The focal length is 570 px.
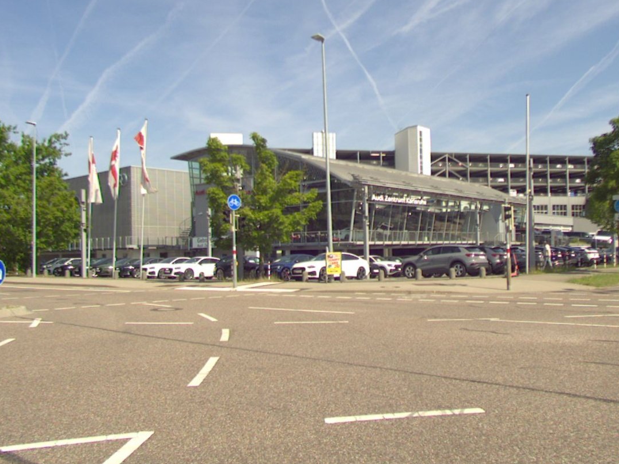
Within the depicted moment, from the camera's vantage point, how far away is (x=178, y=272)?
33.7 meters

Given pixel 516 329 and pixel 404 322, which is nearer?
pixel 516 329

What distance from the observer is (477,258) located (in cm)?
2735

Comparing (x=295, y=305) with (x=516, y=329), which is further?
(x=295, y=305)

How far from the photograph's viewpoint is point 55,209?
4222 centimetres

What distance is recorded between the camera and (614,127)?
28059 mm

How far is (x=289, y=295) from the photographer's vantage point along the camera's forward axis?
798 inches

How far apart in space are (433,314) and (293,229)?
44.1 ft

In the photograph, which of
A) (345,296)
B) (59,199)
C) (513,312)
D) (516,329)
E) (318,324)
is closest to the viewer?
(516,329)

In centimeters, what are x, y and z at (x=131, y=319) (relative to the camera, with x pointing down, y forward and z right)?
(186, 1257, -386)

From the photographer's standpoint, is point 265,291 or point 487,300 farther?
point 265,291

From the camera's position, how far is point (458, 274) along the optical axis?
27.5 meters

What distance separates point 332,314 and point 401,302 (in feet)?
13.1

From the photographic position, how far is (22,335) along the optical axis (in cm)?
1012

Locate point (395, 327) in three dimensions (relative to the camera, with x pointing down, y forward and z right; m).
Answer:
(1.68, 10.36, 1.56)

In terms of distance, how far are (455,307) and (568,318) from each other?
129 inches

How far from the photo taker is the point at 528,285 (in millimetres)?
22467

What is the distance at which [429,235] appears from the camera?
2074 inches

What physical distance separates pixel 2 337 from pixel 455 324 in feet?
26.5

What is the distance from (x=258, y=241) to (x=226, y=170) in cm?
374

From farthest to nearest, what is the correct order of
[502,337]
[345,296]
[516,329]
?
[345,296]
[516,329]
[502,337]

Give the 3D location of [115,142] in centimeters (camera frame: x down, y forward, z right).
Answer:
(-515, 3449, -1152)

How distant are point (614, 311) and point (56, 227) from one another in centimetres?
4253
